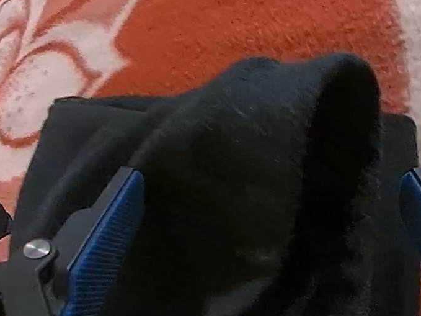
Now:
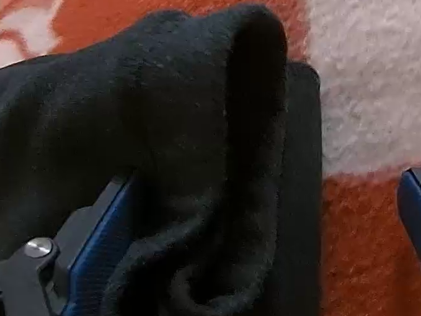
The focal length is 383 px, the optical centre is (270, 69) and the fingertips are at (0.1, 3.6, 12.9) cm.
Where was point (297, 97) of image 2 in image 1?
[396, 146]
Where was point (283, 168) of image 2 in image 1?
[380, 217]
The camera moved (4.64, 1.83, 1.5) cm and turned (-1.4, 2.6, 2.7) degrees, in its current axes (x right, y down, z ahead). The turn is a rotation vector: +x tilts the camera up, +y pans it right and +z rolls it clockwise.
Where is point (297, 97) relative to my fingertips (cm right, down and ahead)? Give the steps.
In image 1: (396, 146)
Lens distortion: too large to triangulate
Depth: about 16.0 cm
Right of the camera = (x - centre x) * depth / focal length = (297 - 270) * 16.0 / 383 = 1.1 cm
Down from the camera = (y - centre y) * depth / focal length = (97 - 69) * 16.0 / 383 = 1.2 cm
From the fingertips = (right, down, depth) - fingertips = (1.1, 1.2, 16.0) - (0.1, 3.6, 12.9) = (1.0, -2.4, 3.1) cm
Between the fingers? no
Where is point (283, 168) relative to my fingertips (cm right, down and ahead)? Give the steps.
In image 1: (380, 217)
Lens distortion: too large to triangulate
Depth: about 14.4 cm
Right of the camera = (x - centre x) * depth / focal length = (283 - 270) * 14.4 / 383 = 0.5 cm
Down from the camera = (y - centre y) * depth / focal length = (168 - 69) * 14.4 / 383 = 3.7 cm
From the fingertips = (right, down, depth) - fingertips = (0.5, 3.7, 14.4) - (0.1, 3.6, 12.9) = (0.4, 0.1, 1.5) cm
Between the fingers? maybe
